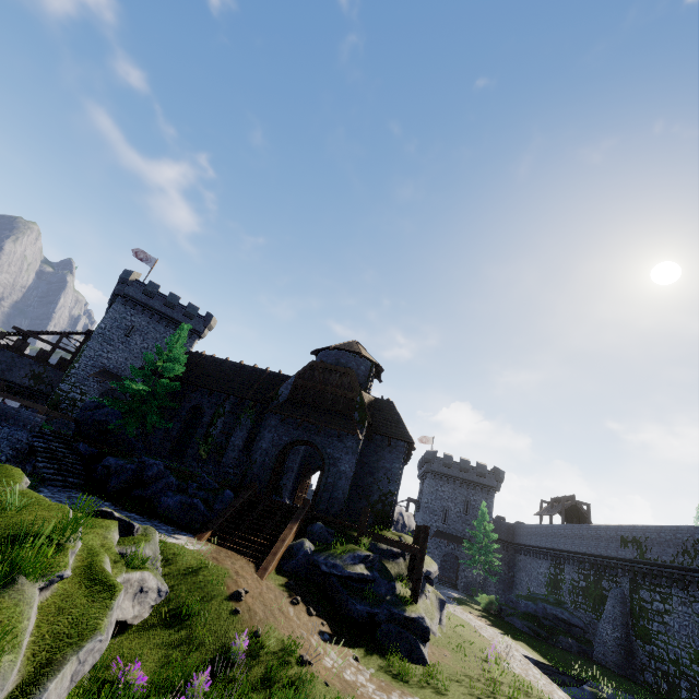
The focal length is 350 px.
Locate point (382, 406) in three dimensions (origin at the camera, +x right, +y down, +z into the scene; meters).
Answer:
(2.53, 4.36, 26.58)

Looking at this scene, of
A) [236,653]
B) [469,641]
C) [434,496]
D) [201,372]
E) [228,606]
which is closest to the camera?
[236,653]

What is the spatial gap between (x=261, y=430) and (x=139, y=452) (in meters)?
9.17

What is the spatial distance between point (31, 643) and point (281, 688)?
228 inches

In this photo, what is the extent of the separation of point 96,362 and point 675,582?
53.9m

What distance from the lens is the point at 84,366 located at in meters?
37.4

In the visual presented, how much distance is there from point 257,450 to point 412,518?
1652cm

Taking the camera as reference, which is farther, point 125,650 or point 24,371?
point 24,371

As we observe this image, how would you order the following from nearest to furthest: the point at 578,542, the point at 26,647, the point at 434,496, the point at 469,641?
the point at 26,647
the point at 469,641
the point at 578,542
the point at 434,496

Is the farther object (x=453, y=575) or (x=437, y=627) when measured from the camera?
(x=453, y=575)

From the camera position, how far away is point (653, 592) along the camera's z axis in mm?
25438

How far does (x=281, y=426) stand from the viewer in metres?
22.2

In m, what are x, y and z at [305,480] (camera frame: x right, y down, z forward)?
(-3.91, 11.54, 30.89)

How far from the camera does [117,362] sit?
3938 centimetres

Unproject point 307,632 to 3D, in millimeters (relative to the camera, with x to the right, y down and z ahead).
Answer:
(-1377, 9281, 11445)

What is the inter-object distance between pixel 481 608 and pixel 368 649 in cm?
2933

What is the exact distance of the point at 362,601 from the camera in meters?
14.0

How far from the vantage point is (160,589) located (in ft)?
30.4

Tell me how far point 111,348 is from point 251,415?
80.1ft

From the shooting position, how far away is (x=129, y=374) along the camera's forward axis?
39938mm

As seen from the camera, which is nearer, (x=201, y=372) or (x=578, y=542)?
(x=201, y=372)

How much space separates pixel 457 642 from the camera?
19.0 meters

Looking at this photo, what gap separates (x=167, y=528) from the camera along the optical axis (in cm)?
1412
